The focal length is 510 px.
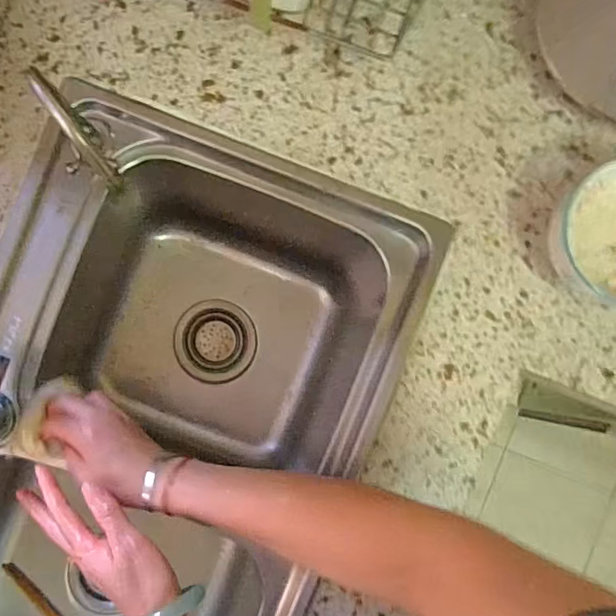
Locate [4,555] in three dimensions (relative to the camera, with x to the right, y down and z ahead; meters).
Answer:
(-0.404, 0.330, 0.592)

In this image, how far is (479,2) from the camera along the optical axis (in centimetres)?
55.8

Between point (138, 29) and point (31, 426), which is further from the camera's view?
point (138, 29)

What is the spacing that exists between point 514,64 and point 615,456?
116.1 cm

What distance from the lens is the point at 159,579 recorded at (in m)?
0.348

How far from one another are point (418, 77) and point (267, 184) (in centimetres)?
17.6

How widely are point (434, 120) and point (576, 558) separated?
1252mm

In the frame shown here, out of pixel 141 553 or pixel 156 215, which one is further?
pixel 156 215

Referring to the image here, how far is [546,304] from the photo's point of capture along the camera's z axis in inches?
21.34

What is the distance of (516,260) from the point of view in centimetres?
54.2

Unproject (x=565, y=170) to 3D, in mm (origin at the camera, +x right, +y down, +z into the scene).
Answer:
(239, -126, 558)

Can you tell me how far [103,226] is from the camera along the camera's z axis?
60.9 cm

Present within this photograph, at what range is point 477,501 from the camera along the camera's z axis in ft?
4.286

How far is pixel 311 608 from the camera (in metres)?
0.471

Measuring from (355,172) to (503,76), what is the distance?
0.557ft

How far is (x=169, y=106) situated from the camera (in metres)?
0.502

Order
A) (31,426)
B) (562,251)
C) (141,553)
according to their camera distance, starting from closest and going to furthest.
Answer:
1. (141,553)
2. (31,426)
3. (562,251)

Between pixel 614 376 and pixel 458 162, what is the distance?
10.05 inches

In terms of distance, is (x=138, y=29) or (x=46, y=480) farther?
(x=138, y=29)

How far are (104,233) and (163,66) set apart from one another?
20.8cm

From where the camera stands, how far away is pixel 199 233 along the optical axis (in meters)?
0.669

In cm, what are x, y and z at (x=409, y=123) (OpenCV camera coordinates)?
(9.0, -17.3, 53.8)

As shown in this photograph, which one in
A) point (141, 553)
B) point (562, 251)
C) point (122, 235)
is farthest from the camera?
point (122, 235)
